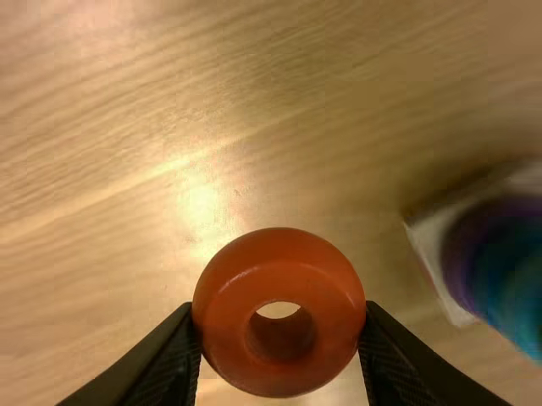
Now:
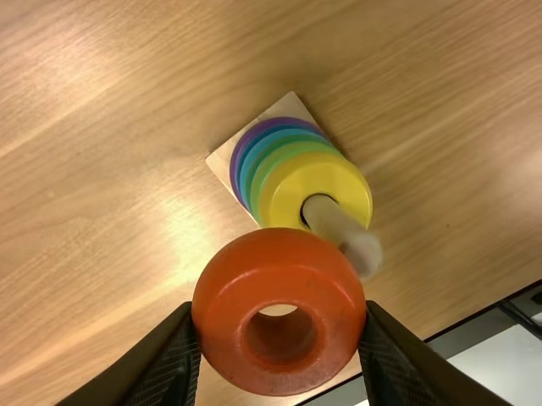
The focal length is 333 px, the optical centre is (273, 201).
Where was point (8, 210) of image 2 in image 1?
[131, 250]
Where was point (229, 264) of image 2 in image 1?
on the gripper
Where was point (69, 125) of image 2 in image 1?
[234, 156]
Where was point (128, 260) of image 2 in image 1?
hidden
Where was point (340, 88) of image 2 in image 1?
out of view
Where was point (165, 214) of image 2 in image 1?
hidden
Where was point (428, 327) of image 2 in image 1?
out of view
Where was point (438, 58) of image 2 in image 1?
out of view
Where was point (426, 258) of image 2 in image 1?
out of view
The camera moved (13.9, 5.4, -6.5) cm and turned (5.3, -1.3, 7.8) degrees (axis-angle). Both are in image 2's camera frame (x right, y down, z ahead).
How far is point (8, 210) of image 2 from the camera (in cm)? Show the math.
Same point in image 1: (131, 250)
Lens distortion: small
Without the rotation = (131, 250) rotated by (-5.3, 1.3, -7.8) degrees = (147, 300)
Disparity in x = 147 - 8 = 139 px
Pixels from centre = 147 - 273 = -126 px
Depth = (focal length * move right - pixels from centre * move ahead) / disparity = (333 * 13.9 - (-126) * (-6.5)) / 139 = (4628.7 - 819) / 139 = 3809.7 / 139 = 27.4 cm
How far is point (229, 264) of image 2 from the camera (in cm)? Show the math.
Same point in image 1: it moves with the camera, so can't triangulate
Depth ≈ 8.1 cm
